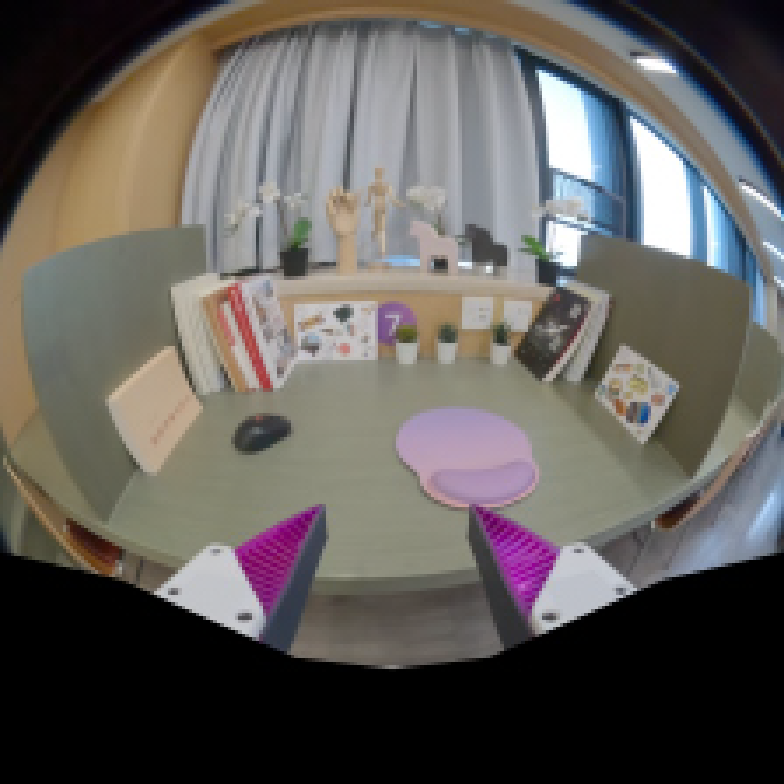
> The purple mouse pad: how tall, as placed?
17 mm
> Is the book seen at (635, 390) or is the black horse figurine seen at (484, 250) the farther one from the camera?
the black horse figurine
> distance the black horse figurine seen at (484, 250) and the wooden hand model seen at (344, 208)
402 mm
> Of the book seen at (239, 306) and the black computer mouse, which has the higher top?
the book
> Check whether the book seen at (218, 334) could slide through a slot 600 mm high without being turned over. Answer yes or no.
yes
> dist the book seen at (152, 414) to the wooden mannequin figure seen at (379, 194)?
806 mm
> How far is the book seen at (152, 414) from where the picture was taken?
418 mm
